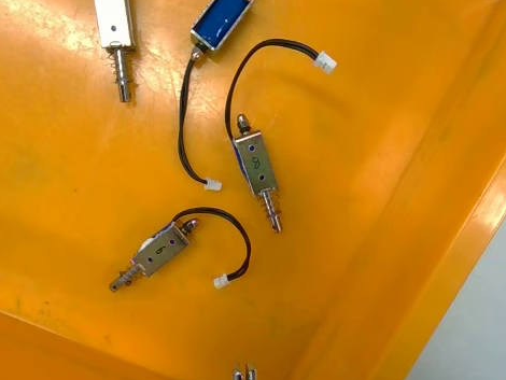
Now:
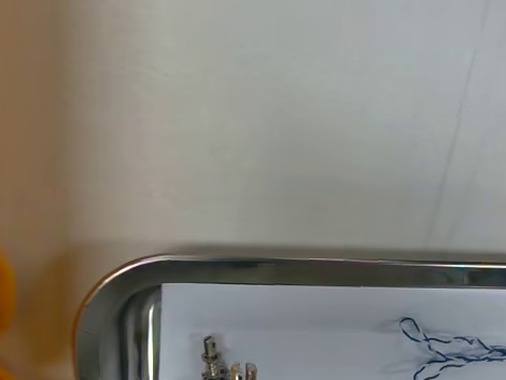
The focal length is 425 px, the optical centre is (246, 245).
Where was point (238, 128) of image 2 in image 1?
[475, 355]
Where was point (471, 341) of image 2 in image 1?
out of view
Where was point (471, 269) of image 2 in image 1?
out of view
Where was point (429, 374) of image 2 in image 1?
out of view
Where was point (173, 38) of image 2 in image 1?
[465, 295]
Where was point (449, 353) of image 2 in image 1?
out of view
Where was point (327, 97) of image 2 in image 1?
out of view
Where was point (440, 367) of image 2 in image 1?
out of view
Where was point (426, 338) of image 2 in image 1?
out of view
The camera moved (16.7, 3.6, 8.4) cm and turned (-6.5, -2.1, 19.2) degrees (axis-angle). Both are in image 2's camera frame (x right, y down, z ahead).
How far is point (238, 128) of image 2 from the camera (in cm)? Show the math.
Same point in image 1: (475, 355)
Lens distortion: small
Without the rotation = (475, 355) rotated by (6.5, 2.1, -19.2) degrees = (508, 224)
Disparity in x = 508 − 238 = 270 px
Pixels from centre = 508 − 246 = 262 px
Depth = (focal length × move right − pixels from centre × move ahead) ÷ disparity = (425 × 16.7 − 262 × 8.4) ÷ 270 = (7097.5 − 2200.8) ÷ 270 = 4896.7 ÷ 270 = 18.1 cm
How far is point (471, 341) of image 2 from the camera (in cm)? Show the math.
Same point in image 1: out of view, so can't triangulate
Depth ≈ 22.7 cm
